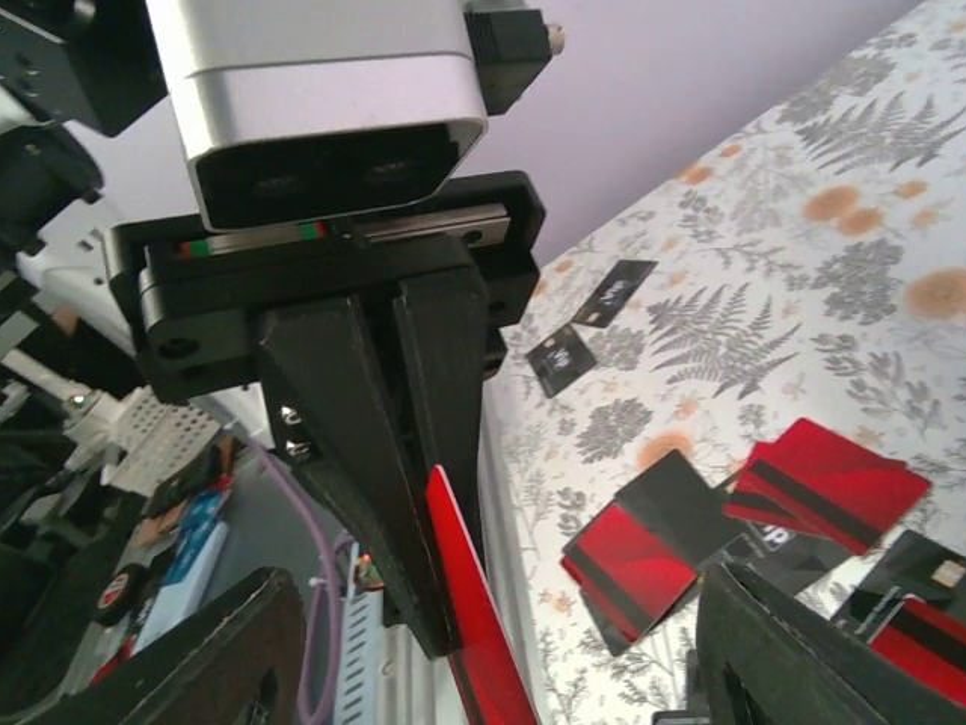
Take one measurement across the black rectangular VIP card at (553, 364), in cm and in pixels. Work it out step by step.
True span ≈ 5.2 cm
Opposite edges: (538, 377), (583, 342)
Span in pixels = √((583 - 538)² + (377 - 342)²) = 57 px
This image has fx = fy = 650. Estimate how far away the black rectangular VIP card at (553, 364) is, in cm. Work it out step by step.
Distance = focal length × true span / span in pixels = 650 × 5.2 / 57 = 59.3 cm
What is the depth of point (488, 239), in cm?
16.9
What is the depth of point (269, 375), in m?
0.137
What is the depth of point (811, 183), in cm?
54.1
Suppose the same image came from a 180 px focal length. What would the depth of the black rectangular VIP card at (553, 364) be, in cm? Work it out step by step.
Distance = focal length × true span / span in pixels = 180 × 5.2 / 57 = 16.4 cm
